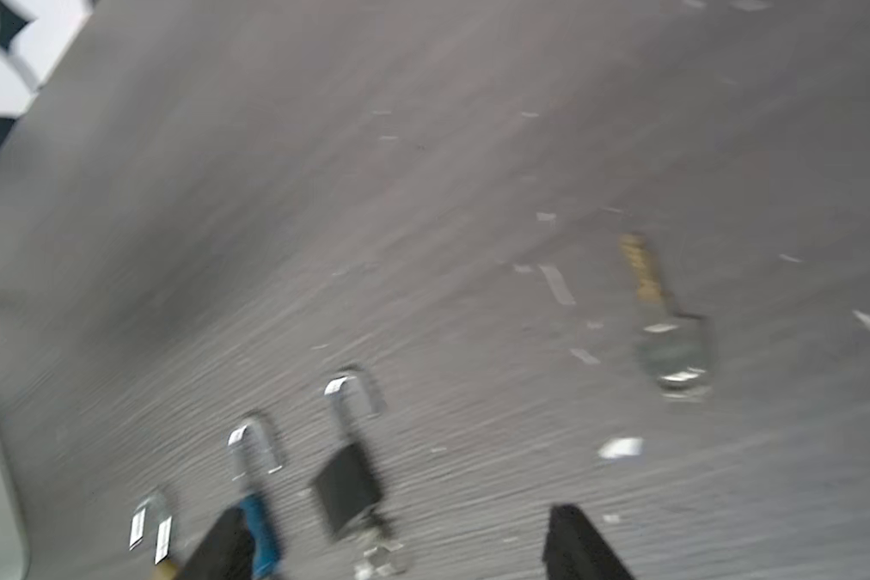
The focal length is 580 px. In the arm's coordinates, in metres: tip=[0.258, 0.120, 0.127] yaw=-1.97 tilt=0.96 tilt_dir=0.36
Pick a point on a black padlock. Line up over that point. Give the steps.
Black padlock: pixel (345, 484)
Spot straight below the gripper: (396, 536)
Offset right in the image ≈ -0.143 m
Offset up in the image ≈ -0.039 m (measured parallel to the ground, though from here the point appears above the landing spot)
Image right, in the arm's axes = (cos(yaw), sin(yaw)) = (cos(-1.97), sin(-1.97)) = (-0.389, -0.921)
Image up, in the arm's axes = (-sin(yaw), cos(yaw)) = (0.921, -0.389)
Move = offset right * image right + offset up * image up = -0.143 * (-0.389, -0.921) + (-0.039) * (0.921, -0.389) = (0.020, 0.147) m
Target = tip + move = (0.258, 0.120) + (0.020, 0.147) = (0.278, 0.267) m
Distance to move = sqrt(0.020^2 + 0.147^2) = 0.148 m
Lined up to begin with (within 0.02 m)? 0.148 >= 0.02, so no
